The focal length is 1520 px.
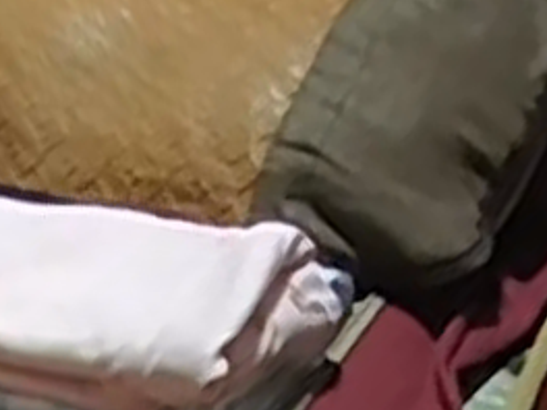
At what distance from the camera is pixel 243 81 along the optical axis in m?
0.923

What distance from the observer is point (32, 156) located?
934 millimetres

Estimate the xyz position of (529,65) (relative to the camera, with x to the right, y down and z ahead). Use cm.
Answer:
(15.3, -8.4, 94.9)

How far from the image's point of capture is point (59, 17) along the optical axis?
99.3cm

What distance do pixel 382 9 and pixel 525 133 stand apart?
0.115 m

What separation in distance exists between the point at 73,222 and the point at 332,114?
164 mm

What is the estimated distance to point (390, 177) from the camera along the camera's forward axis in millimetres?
871

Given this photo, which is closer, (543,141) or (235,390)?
(235,390)

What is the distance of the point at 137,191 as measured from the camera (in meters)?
0.896

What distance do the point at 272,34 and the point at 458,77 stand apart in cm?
11.9

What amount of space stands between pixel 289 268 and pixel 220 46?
0.221 metres

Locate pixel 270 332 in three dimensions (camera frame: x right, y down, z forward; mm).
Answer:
(-2, 62, 747)

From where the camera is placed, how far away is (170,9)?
101.0 cm

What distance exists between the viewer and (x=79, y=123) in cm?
93.0

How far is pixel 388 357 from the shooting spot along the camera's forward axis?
0.811 metres

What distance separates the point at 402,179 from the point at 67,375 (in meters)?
0.250

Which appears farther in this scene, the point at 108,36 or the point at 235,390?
the point at 108,36

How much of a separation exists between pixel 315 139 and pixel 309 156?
0.011 metres

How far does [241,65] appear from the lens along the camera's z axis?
0.940m

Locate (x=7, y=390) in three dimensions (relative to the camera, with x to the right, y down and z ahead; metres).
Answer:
(-0.131, 0.091, 0.738)
